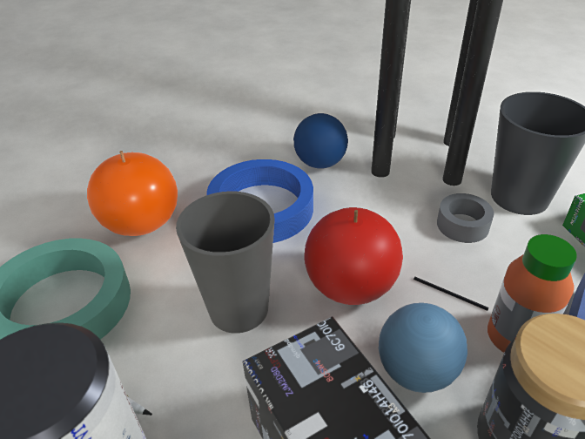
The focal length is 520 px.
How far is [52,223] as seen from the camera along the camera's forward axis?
1.627 feet

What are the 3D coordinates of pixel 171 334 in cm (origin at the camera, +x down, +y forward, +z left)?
(8.6, 39.5, 9.1)

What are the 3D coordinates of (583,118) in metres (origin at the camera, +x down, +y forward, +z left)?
(-0.090, 0.449, -0.259)

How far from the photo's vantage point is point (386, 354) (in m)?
0.33

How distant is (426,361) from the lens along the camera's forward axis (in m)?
0.32

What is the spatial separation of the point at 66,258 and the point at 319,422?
10.79 inches

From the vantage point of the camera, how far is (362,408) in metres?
0.27

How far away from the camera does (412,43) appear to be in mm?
793

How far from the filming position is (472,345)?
1.236 ft

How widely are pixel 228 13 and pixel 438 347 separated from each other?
76.0 cm

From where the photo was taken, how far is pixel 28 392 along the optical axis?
22.5cm

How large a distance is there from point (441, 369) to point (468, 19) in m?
0.34

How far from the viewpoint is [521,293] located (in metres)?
0.33

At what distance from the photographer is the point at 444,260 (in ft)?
1.45

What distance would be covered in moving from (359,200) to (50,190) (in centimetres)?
31.0

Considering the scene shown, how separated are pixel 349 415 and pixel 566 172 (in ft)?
1.04

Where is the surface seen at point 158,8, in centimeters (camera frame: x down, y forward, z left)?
(-37.3, 93.0, 23.5)
